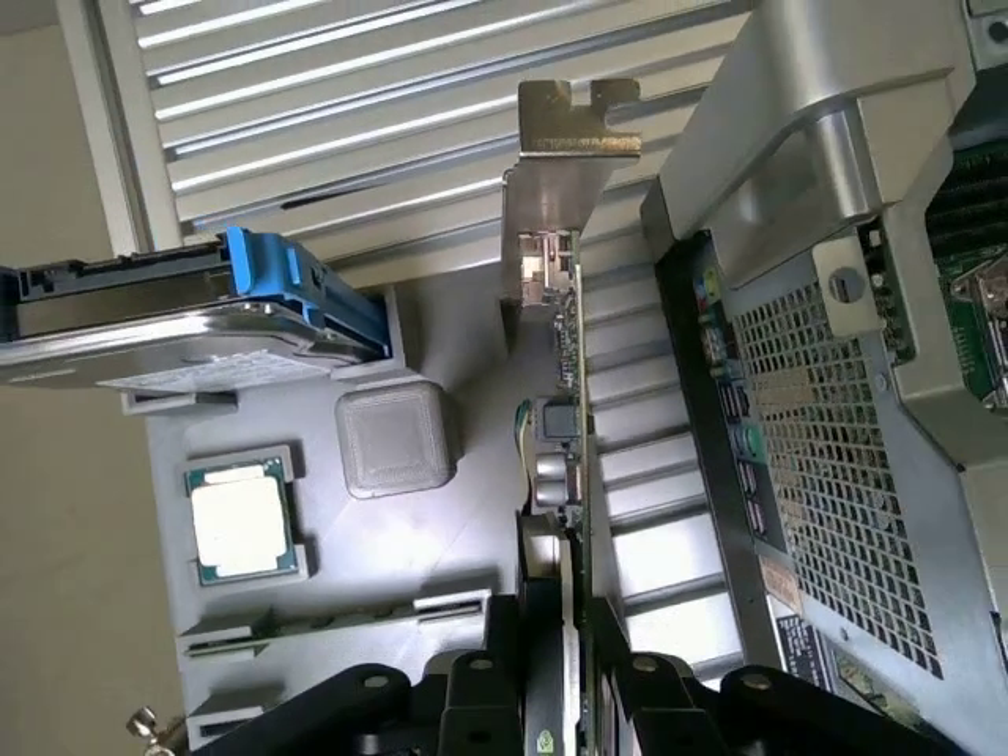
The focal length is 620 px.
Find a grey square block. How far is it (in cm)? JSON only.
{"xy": [392, 441], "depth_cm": 16.2}
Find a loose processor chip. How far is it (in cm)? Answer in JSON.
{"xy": [238, 520], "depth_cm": 28.8}
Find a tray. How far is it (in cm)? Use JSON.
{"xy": [455, 536], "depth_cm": 30.0}
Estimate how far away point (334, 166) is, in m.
0.320
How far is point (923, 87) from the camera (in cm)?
14.2
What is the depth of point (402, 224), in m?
0.317
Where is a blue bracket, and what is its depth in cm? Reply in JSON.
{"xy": [266, 268], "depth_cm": 15.6}
